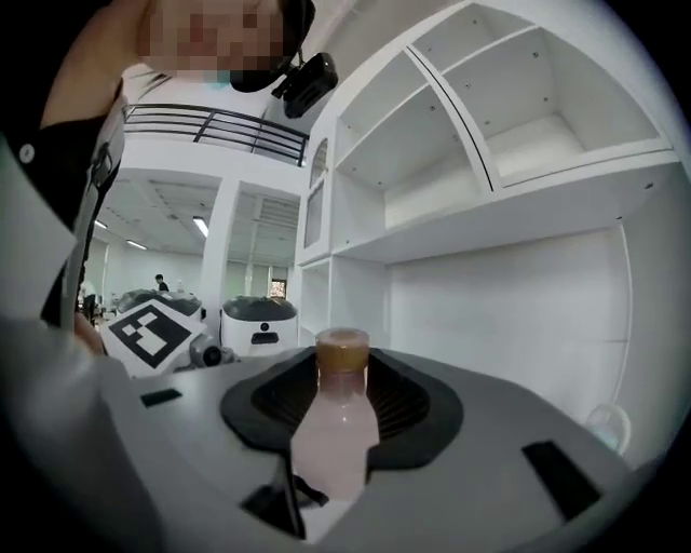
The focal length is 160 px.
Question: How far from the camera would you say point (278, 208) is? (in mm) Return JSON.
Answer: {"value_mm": 2544}

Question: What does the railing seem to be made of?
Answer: The railing looks like it is made of dark painted metal.

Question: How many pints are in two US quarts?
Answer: Four pints

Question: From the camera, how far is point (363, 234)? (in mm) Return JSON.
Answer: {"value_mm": 567}

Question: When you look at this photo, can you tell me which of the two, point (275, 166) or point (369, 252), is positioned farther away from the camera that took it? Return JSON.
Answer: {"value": "point (275, 166)"}

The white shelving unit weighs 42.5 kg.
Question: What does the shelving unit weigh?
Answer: The shelving unit weighs 42.5 kg.

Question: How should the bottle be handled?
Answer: Grip it gently around the body and keep it upright so that nothing spills.

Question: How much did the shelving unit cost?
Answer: I can't tell the shelving unit's price from a photo.

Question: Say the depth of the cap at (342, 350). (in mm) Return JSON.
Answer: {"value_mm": 88}

